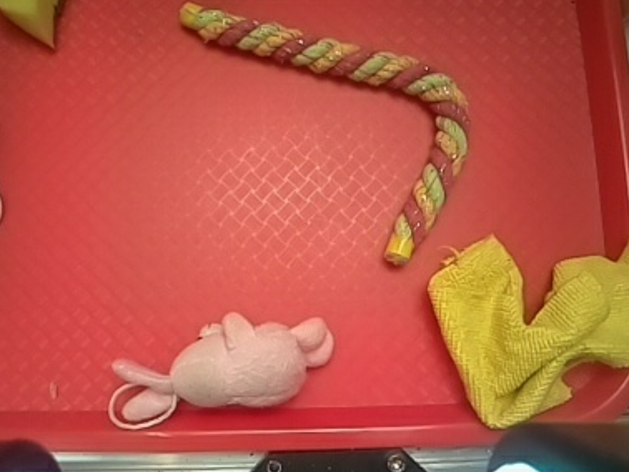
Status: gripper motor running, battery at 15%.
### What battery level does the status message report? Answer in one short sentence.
The battery is at 15%.

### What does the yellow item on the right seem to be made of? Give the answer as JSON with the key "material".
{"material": "fabric"}

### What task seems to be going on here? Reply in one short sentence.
A robot or hand-held gripper seems to be positioned to pick up items from a tray.

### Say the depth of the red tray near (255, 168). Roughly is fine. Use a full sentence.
From the viewpoint of this photo, the red tray near (255, 168) is 327 mm away.

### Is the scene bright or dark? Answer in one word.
Bright

